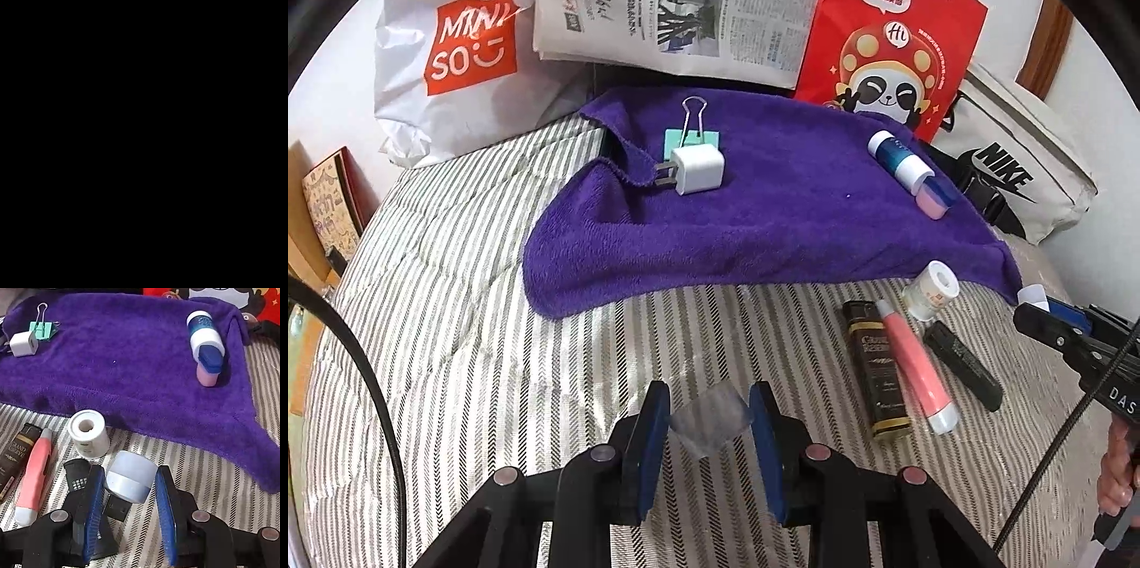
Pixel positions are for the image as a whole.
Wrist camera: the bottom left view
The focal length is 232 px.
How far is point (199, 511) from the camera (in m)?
0.081
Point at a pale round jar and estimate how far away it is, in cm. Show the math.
Pixel: (130, 474)
Endpoints: (120, 499), (139, 455)
Size in the image = sqrt((139 - 120)^2 + (499 - 455)^2) = 48 px
Physical size ≈ 2.4 cm
Distance from the camera = focal length * physical size / size in the image = 232 * 2.4 / 48 = 11.6 cm
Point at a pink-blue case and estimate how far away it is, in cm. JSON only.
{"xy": [209, 368], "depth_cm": 20.7}
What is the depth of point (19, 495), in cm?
15.6
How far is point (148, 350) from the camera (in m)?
0.271
